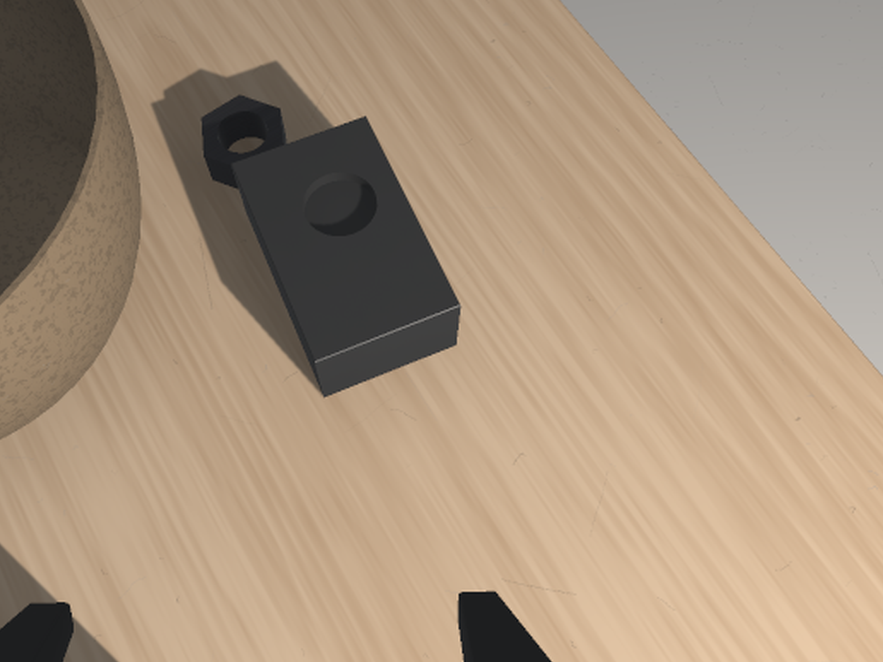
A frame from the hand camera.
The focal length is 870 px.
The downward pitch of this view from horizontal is 65°.
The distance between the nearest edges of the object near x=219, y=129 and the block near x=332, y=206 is 9 mm.
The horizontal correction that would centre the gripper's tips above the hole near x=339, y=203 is 195 mm.
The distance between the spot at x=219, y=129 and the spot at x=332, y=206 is 81 mm.
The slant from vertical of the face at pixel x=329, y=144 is 90°.
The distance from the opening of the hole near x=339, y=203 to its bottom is 6 mm.
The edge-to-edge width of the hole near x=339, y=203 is 33 mm.
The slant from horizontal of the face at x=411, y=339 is 90°.
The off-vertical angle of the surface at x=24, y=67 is 19°.
